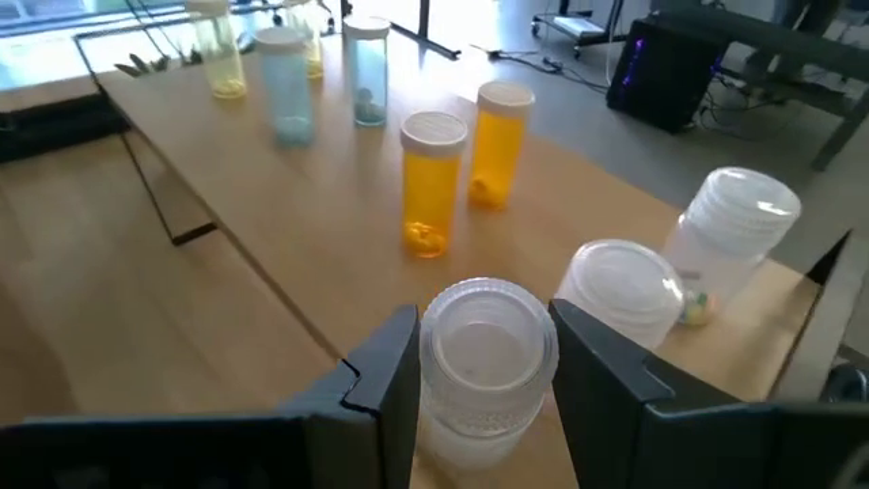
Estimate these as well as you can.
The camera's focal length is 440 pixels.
Which of the white cap at [505, 99] and the yellow-orange bottle at [432, 129] is at the greater distance from the camera?
The white cap
How far from the camera would you say the pale blue bottle at [281, 45] is? Use metres.
About 0.219 metres
The yellow-orange bottle at [432, 129] width? Use metres.
About 0.021 metres
Edge to edge, how wide is the pale blue bottle at [281, 45]? Use metres.
About 0.023 metres
